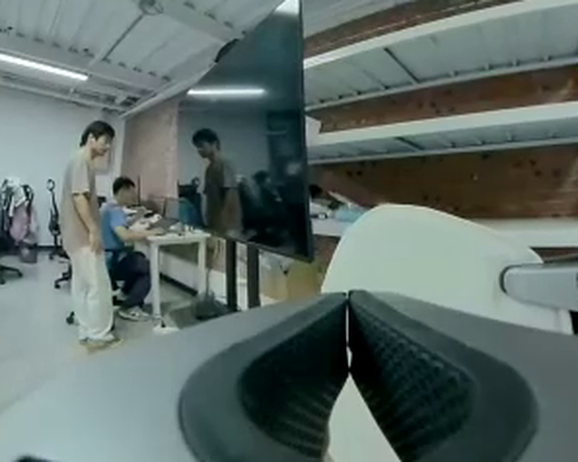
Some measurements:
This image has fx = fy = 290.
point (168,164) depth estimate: 3.89 metres
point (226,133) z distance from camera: 1.03 metres
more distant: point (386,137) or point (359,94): point (359,94)
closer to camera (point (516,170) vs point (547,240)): point (547,240)
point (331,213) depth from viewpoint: 1.60 metres
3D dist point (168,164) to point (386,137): 3.49 metres
